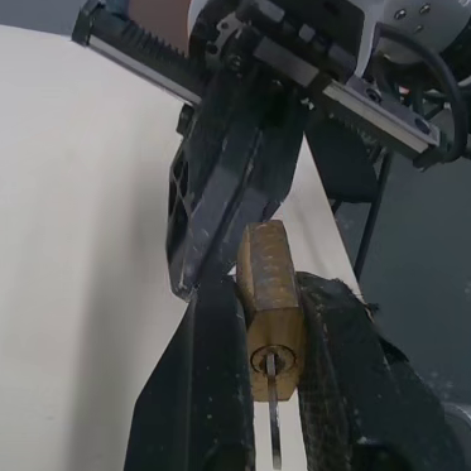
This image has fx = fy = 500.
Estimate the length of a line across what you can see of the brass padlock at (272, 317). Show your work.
True size: about 3.5 cm
Edges: (260, 223), (284, 401)
Apparent size = sqrt((284 - 260)^2 + (401 - 223)^2) = 180 px
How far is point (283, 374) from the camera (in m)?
0.087
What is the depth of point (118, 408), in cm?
22.1
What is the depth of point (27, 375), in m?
0.223
